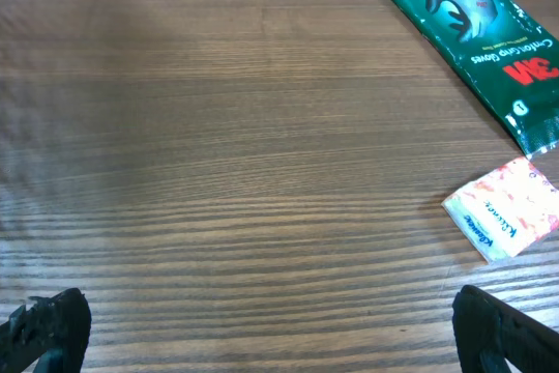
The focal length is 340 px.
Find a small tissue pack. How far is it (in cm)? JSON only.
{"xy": [508, 210], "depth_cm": 23.3}
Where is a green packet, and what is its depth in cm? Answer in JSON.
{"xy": [495, 62], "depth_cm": 33.5}
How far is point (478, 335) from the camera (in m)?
0.081
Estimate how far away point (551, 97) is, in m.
0.317
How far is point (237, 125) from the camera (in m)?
0.273
